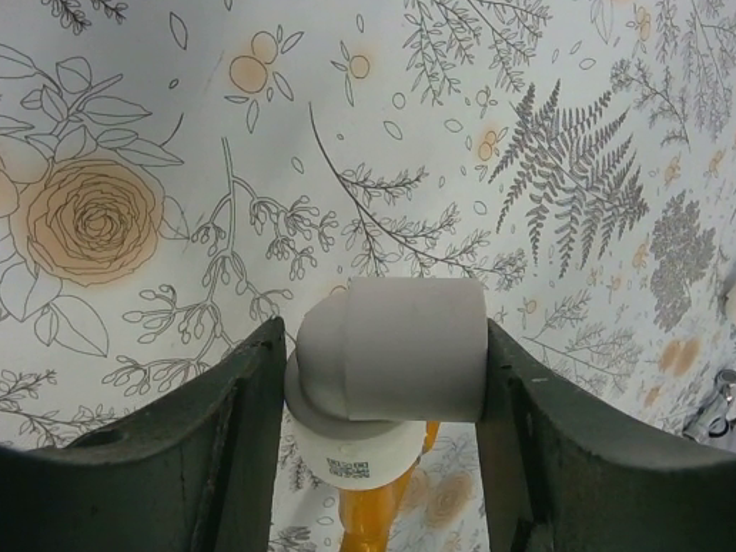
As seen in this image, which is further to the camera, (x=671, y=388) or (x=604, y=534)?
(x=671, y=388)

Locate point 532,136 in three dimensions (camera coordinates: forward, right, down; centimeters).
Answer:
(26.5, 7.9, -6.7)

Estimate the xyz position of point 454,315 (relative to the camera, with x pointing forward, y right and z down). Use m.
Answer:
(0.125, 0.019, 0.009)

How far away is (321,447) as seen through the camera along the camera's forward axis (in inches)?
5.39

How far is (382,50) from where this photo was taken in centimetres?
20.1

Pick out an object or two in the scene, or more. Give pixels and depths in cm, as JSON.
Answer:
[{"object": "orange faucet", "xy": [378, 518], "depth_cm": 19.7}]

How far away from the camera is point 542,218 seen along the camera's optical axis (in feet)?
0.958

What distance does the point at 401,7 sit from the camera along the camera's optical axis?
199 mm

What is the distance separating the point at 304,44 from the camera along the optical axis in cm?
18.4

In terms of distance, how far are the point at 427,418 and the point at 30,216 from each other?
12.1 centimetres

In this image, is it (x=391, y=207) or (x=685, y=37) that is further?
(x=685, y=37)

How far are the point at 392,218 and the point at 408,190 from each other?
0.044 feet

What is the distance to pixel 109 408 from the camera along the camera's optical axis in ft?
0.626

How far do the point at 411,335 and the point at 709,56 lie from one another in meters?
0.327

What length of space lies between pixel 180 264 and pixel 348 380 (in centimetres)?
9.0

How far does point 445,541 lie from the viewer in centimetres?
35.2

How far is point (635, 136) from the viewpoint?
31.6 cm

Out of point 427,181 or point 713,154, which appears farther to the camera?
point 713,154
